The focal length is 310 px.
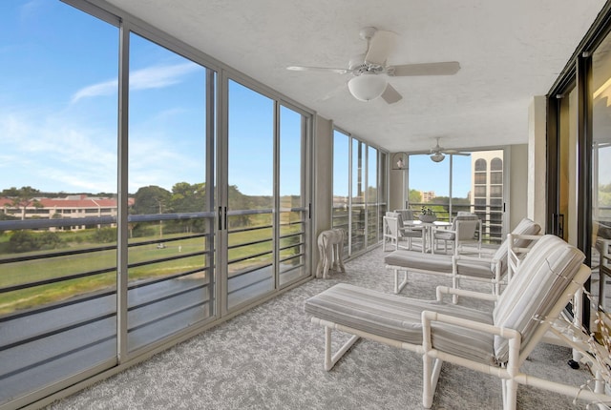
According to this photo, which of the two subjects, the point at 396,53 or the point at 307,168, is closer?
the point at 396,53

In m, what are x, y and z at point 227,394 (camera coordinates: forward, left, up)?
(1.82, 0.45, -1.10)

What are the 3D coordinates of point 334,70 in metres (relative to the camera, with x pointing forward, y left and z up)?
(2.14, -0.20, 0.92)

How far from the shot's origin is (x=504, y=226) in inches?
284

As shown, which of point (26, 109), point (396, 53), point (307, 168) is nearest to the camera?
point (26, 109)

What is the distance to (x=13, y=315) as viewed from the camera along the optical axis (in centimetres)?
167

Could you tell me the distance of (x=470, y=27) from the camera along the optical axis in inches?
86.8

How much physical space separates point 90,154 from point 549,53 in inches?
140

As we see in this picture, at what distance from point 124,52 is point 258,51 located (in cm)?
100

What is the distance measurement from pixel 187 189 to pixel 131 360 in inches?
50.8

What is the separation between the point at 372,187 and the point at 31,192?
6.02m

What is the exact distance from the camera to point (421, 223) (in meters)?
5.85

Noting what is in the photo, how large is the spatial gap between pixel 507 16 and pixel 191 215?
2699mm

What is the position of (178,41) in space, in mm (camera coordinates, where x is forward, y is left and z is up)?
(2424, 985, 1265)

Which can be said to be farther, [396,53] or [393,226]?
[393,226]

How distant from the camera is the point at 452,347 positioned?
1.57 meters

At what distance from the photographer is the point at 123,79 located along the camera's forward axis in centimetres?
210

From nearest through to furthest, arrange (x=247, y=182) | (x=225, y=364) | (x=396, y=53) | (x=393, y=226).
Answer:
(x=225, y=364) < (x=396, y=53) < (x=247, y=182) < (x=393, y=226)

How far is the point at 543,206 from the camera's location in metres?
3.57

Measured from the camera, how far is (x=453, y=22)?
84.5 inches

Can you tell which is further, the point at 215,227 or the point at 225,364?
the point at 215,227

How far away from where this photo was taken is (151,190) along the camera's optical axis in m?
2.33

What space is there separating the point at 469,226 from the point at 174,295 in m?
4.62
